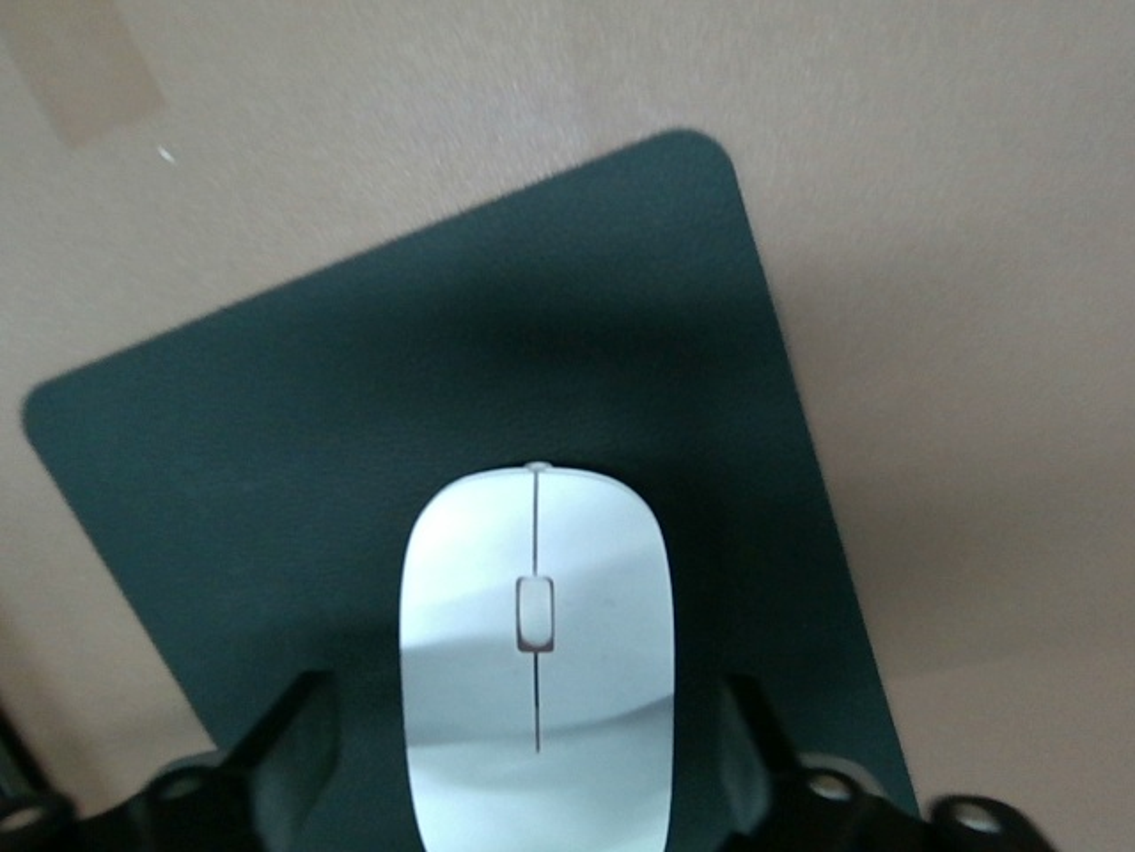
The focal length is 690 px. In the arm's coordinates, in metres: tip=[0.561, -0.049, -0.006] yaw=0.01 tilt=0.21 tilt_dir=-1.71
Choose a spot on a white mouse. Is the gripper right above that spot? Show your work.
White mouse: pixel (534, 641)
Where the gripper would land: (529, 693)
Gap right in the picture: about 0.003 m
Gap up in the picture: about 0.023 m
Picture right, in the arm's axes = (cos(yaw), sin(yaw)) = (cos(0.01), sin(0.01)) = (1.000, 0.010)
Picture up, in the arm's axes = (-sin(yaw), cos(yaw)) = (-0.010, 1.000)
Move = gap right * picture right + gap up * picture up = 0.003 * (1.000, 0.010) + 0.023 * (-0.010, 1.000) = (0.003, 0.023) m
Target = tip + move = (0.561, -0.049) + (0.003, 0.023) = (0.564, -0.026) m
Length of the move = sqrt(0.003^2 + 0.023^2) = 0.023 m
Lined up (within 0.02 m)? 0.023 >= 0.02, so no
